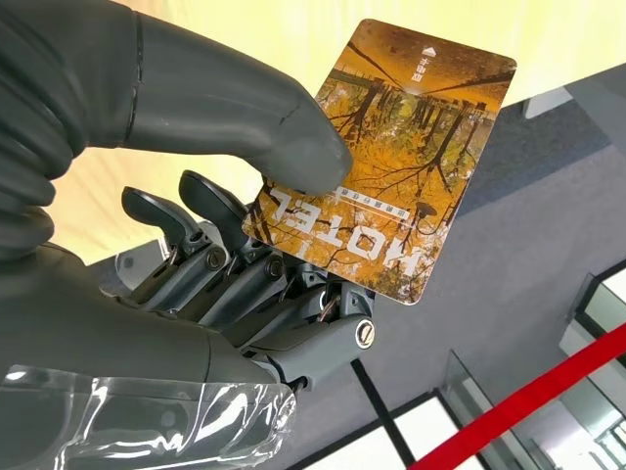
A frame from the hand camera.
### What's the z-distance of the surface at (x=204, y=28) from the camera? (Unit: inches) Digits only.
8.5

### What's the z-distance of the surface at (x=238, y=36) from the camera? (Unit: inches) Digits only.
8.9

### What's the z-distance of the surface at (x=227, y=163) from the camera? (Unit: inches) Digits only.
10.8

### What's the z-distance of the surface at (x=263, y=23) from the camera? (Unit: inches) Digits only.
8.9

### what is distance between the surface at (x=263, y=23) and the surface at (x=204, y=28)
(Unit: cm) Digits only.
3.1

